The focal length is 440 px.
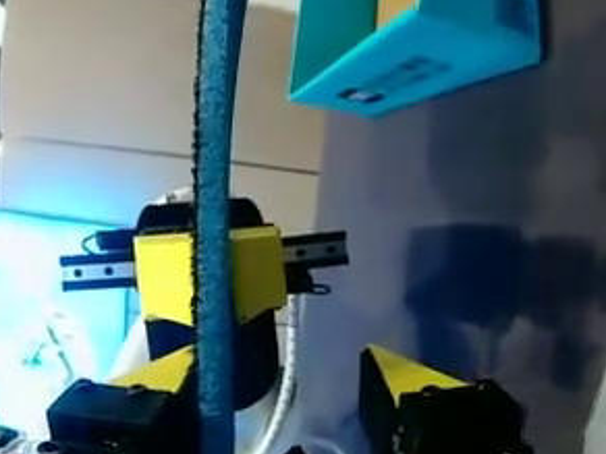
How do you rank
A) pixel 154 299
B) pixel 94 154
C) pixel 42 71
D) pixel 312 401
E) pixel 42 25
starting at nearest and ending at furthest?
pixel 154 299 < pixel 312 401 < pixel 42 25 < pixel 42 71 < pixel 94 154

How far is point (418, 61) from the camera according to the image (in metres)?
0.394

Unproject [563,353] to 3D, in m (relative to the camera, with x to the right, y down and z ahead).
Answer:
(0.210, 0.106, 0.298)

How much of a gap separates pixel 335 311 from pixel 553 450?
0.497 metres

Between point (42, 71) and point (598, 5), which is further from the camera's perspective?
point (42, 71)

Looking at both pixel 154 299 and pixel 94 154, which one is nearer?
pixel 154 299

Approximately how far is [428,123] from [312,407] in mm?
578

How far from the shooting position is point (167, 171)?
1.823 metres

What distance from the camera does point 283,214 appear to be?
6.754ft

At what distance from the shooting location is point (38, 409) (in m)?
1.543

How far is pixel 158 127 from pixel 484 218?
157.7 centimetres

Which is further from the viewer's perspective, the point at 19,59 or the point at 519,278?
the point at 19,59

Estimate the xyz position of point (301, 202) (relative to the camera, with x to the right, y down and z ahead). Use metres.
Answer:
(-0.005, -0.117, 2.058)

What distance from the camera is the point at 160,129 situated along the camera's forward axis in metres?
1.732

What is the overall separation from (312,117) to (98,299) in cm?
117.6

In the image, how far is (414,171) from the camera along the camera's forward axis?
1.811 feet

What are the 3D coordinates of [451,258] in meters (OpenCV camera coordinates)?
(0.163, 0.036, 0.461)

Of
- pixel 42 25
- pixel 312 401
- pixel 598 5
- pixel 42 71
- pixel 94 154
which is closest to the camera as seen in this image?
pixel 598 5

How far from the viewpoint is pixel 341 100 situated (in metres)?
0.589

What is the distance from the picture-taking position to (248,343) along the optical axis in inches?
8.44

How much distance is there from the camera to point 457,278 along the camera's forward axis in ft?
1.473

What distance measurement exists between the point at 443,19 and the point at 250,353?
276 millimetres

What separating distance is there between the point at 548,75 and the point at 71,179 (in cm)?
184.3
